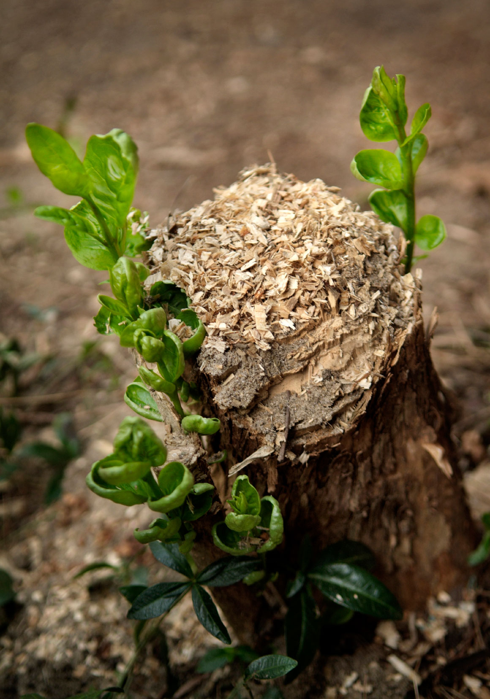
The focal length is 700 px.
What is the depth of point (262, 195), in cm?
29.2
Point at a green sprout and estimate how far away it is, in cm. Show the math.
Pixel: (396, 164)
Opposite edges: (377, 67), (409, 271)
Span in the image = sqrt((409 - 377)**2 + (271 - 67)**2) = 206 px
True span ~ 8.2 cm
Depth = focal length * true span / span in the image = 700 * 8.2 / 206 = 27.9 cm
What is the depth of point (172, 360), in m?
0.244
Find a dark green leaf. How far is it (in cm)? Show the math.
Pixel: (355, 590)
Opposite edges: (311, 569), (402, 612)
Span in the image = sqrt((402 - 311)**2 + (612 - 569)**2) = 101 px
True span ~ 4.1 cm
Depth = focal length * true span / span in the image = 700 * 4.1 / 101 = 28.4 cm
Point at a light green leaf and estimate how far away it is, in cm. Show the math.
Pixel: (110, 180)
Opposite edges: (101, 136), (119, 240)
Span in the image = sqrt((119 - 101)**2 + (240 - 136)**2) = 106 px
True span ~ 3.6 cm
Depth = focal length * true span / span in the image = 700 * 3.6 / 106 = 23.8 cm
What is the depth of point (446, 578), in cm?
33.2
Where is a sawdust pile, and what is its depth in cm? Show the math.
Pixel: (288, 297)
Opposite edges: (227, 188), (355, 414)
Span in the image = sqrt((355 - 227)**2 + (414 - 188)**2) = 260 px
True span ~ 9.9 cm
Depth = focal length * true span / span in the image = 700 * 9.9 / 260 = 26.7 cm
